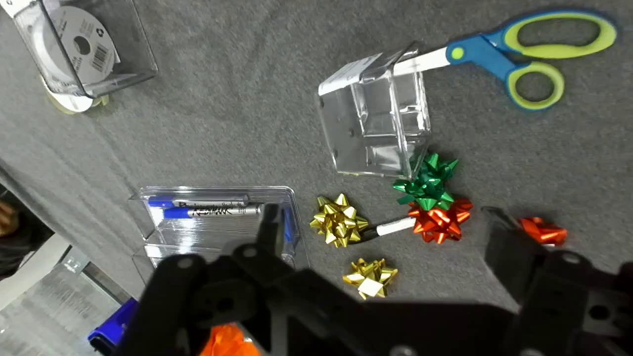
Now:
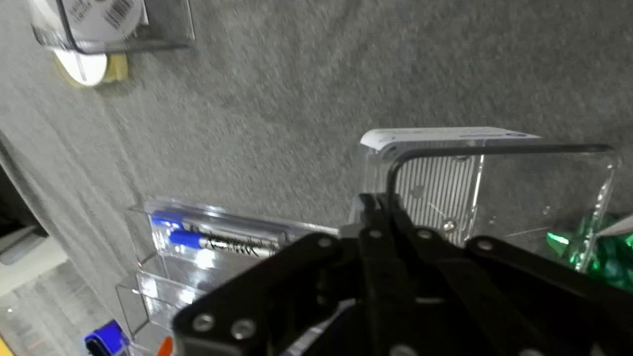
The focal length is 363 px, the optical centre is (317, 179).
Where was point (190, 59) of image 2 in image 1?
[156, 84]
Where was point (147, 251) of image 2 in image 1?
[147, 230]
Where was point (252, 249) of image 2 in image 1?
[226, 210]
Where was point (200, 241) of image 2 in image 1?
[188, 212]
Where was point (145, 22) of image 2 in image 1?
[118, 61]
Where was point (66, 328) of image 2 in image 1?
[63, 336]
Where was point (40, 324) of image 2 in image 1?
[35, 338]
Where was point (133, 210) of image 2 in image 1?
[130, 201]
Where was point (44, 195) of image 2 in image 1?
[48, 203]
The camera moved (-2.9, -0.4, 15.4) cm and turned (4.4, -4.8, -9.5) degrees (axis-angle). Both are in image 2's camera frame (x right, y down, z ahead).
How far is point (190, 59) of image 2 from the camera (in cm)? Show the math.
In image 1: (156, 84)
Lens distortion: small
Without the rotation = (156, 84) rotated by (-4.4, 4.8, 9.5) degrees = (208, 94)
Parallax in y = 94 − 59 = 35 px
Pixels from centre = 94 − 179 = -85 px
Depth = (focal length × move down − pixels from centre × move ahead) ÷ parallax = (363 × (-0.4) − (-85) × 15.4) ÷ 35 = (-145.2 − (-1309)) ÷ 35 = 1163.8 ÷ 35 = 33.3 cm
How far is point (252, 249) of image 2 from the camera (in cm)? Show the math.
In image 1: (226, 210)
Lens distortion: small
Without the rotation = (226, 210) rotated by (-4.4, 4.8, 9.5) degrees = (251, 225)
Parallax in y = 225 − 249 = -24 px
Pixels from centre = 225 − 179 = 46 px
Depth = (focal length × move down − pixels from centre × move ahead) ÷ parallax = (363 × (-0.4) − 46 × 15.4) ÷ (-24) = (-145.2 − 708.4) ÷ (-24) = -853.6 ÷ (-24) = 35.6 cm
